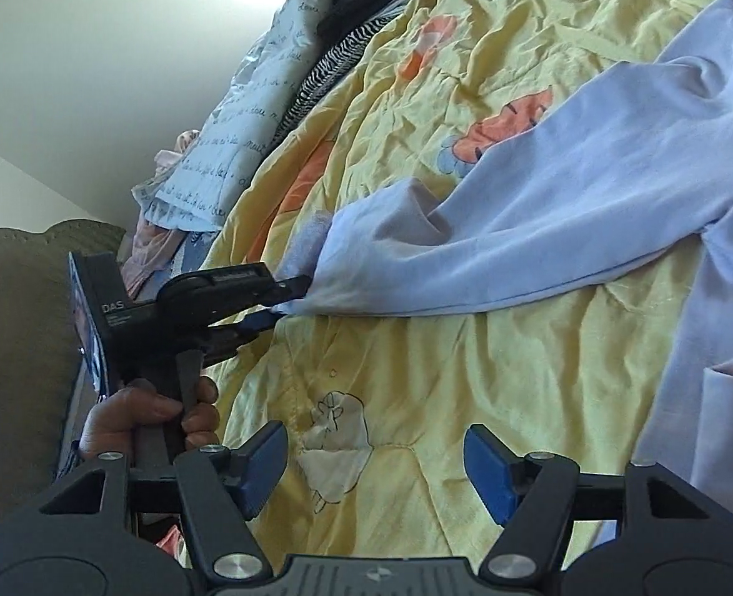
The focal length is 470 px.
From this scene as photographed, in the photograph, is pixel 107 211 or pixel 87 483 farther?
pixel 107 211

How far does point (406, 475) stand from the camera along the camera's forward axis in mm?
222

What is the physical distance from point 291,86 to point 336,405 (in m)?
0.71

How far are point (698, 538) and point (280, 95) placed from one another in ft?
2.89

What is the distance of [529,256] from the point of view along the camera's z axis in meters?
0.21

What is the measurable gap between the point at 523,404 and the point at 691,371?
7.8 centimetres

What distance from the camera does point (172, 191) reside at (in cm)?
96.6

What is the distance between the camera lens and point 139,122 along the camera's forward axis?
1.77m

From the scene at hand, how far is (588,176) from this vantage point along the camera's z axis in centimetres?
21.3

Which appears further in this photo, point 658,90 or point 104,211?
point 104,211

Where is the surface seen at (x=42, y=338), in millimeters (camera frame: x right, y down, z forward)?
(-1122, 122, 1333)

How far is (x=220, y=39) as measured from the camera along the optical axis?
1.66 meters

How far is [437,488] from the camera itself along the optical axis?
0.21 meters

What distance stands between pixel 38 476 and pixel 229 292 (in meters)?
1.29

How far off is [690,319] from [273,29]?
116.4cm

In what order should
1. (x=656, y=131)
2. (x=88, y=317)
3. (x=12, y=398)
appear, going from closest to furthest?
(x=656, y=131), (x=88, y=317), (x=12, y=398)

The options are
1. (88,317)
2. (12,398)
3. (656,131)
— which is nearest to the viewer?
(656,131)

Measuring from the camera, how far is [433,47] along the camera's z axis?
1.354ft

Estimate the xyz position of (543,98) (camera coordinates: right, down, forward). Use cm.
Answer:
(11.7, -13.5, 27.7)

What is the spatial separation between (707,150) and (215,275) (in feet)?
0.98

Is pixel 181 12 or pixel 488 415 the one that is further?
pixel 181 12

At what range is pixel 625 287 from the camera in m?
0.18

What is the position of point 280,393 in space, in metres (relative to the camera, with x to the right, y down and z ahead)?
(-0.064, 0.070, 0.336)
